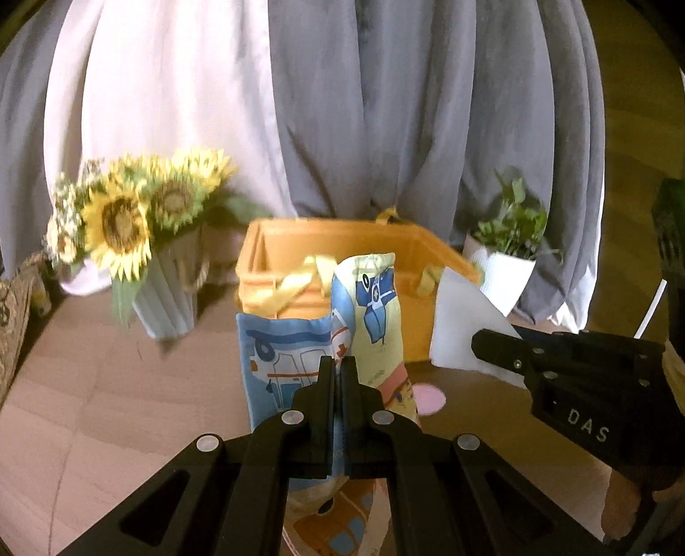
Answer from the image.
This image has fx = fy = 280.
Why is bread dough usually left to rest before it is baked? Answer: Resting gives the yeast time to make gas so that the dough rises.
Camera-wise, the orange crate at pixel (x=430, y=254) or the white cloth at pixel (x=465, y=330), which is closer? Answer: the white cloth
Less than 20 centimeters between the lens and the sunflower vase at pixel (x=161, y=286)? Answer yes or no. Answer: no
Tell which is farther away: the surface at (x=226, y=149) or the soft cloth book at pixel (x=371, y=303). Answer: the surface at (x=226, y=149)
How far apart are the surface at (x=433, y=274) and the sunflower vase at pixel (x=161, y=286) in real space, point to point? (in cm) Answer: 32.6 centimeters
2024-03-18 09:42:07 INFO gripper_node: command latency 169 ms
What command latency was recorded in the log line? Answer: The recorded command latency was 169 ms.
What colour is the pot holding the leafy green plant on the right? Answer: The pot is white.
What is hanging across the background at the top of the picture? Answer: Curtains
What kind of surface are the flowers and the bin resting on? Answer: A flat brownish surface
